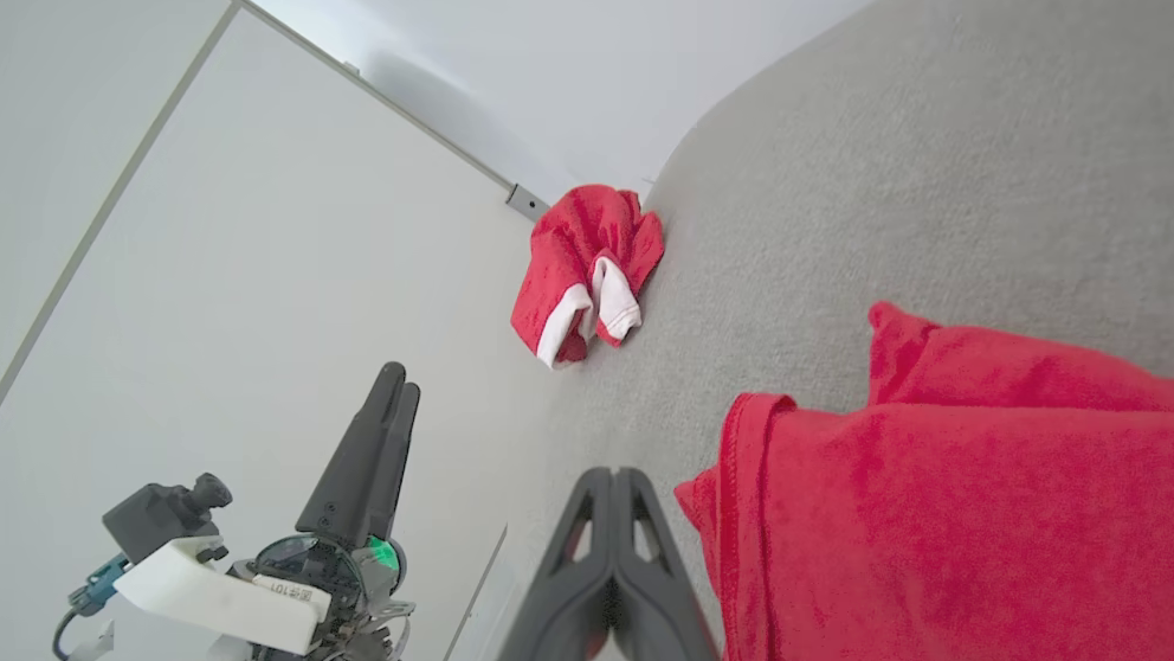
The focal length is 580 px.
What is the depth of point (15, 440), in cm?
72.3
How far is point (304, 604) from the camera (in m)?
0.22
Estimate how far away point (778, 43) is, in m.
0.70
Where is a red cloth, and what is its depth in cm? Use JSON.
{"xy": [1044, 554], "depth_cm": 13.7}
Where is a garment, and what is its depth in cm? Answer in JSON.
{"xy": [598, 241], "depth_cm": 44.7}
